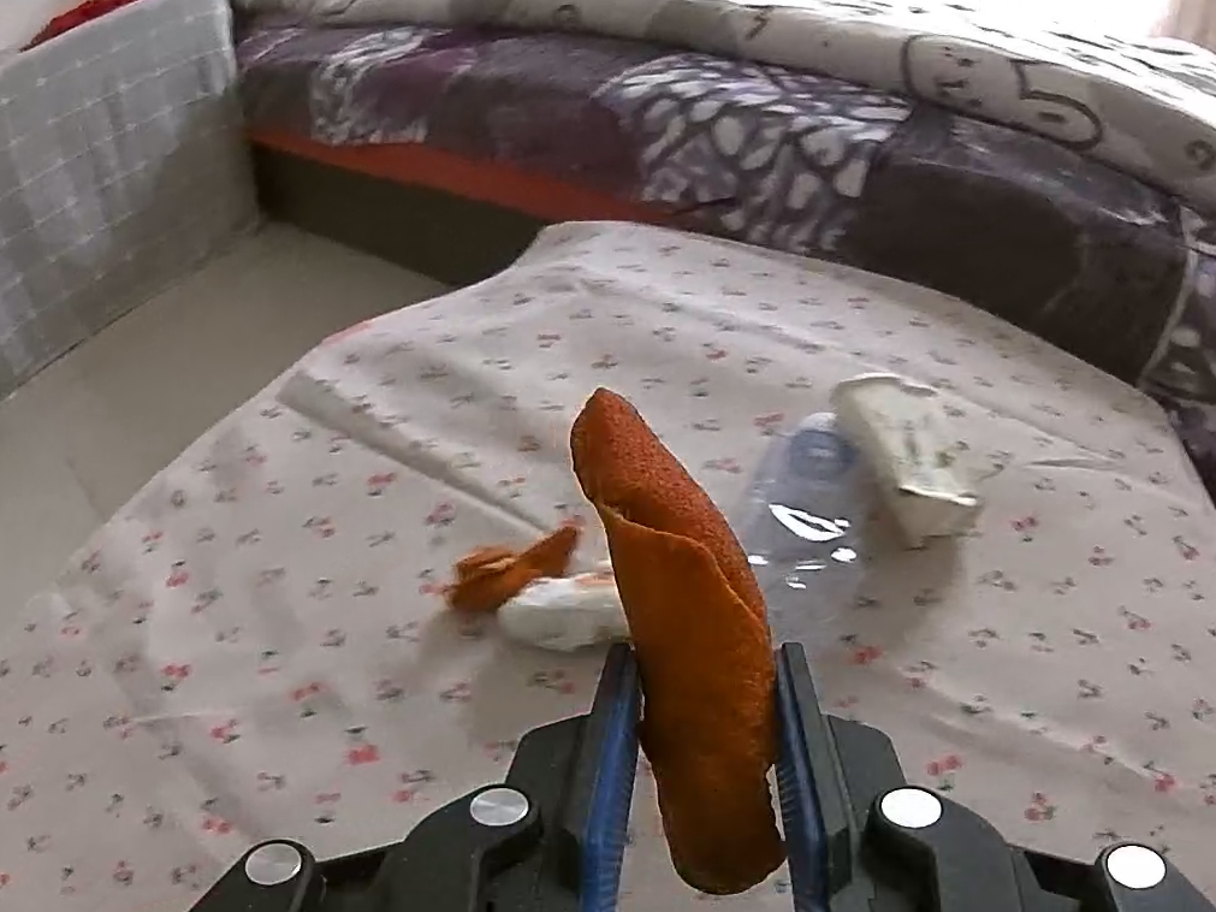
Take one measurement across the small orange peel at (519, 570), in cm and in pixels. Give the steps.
Real size ≈ 6.0 cm
Opposite edges: (446, 591), (573, 556)
Size in the image = sqrt((573 - 446)^2 + (591 - 556)^2) = 132 px
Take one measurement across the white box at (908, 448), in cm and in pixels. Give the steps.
Real size ≈ 8.8 cm
Opposite edges: (871, 374), (952, 536)
Size in the image = sqrt((952 - 871)^2 + (536 - 374)^2) = 181 px
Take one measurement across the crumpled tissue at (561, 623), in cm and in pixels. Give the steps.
Real size ≈ 3.1 cm
Opposite edges: (552, 579), (567, 651)
Size in the image = sqrt((567 - 552)^2 + (651 - 579)^2) = 74 px
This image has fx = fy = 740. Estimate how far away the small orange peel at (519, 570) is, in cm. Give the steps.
Depth = focal length * real size / size in the image = 740 * 6.0 / 132 = 33.6 cm
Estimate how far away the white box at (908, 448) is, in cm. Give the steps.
Depth = focal length * real size / size in the image = 740 * 8.8 / 181 = 36.0 cm
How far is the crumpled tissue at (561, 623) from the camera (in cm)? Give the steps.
Depth = focal length * real size / size in the image = 740 * 3.1 / 74 = 31.0 cm
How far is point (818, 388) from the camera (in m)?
0.436
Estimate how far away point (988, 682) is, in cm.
31.0
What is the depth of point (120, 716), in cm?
25.6
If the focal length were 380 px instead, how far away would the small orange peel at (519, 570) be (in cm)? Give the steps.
Depth = focal length * real size / size in the image = 380 * 6.0 / 132 = 17.3 cm
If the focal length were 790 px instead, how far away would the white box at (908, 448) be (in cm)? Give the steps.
Depth = focal length * real size / size in the image = 790 * 8.8 / 181 = 38.4 cm
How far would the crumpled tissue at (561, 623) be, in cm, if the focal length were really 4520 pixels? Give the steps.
Depth = focal length * real size / size in the image = 4520 * 3.1 / 74 = 189.4 cm
